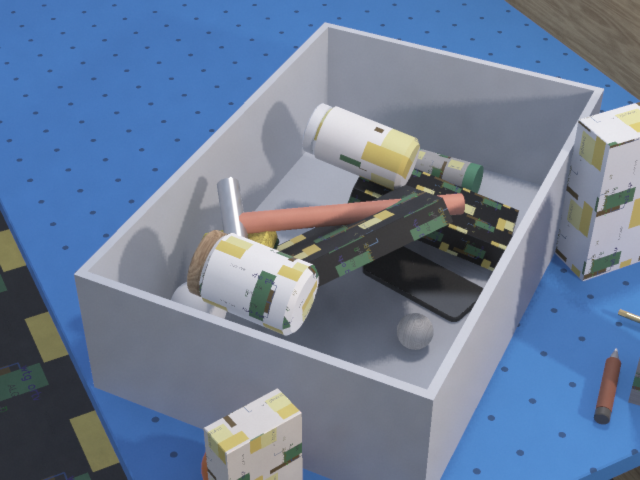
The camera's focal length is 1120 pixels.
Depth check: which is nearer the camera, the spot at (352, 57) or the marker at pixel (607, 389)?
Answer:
the marker at pixel (607, 389)
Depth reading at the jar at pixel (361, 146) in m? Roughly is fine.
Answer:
about 1.4 m
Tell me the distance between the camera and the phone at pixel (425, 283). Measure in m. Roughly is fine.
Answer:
about 1.4 m
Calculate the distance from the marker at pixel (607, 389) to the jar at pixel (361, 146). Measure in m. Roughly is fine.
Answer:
about 0.4 m
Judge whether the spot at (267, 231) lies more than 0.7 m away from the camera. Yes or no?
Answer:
yes
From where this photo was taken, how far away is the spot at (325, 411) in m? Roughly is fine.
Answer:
about 1.1 m
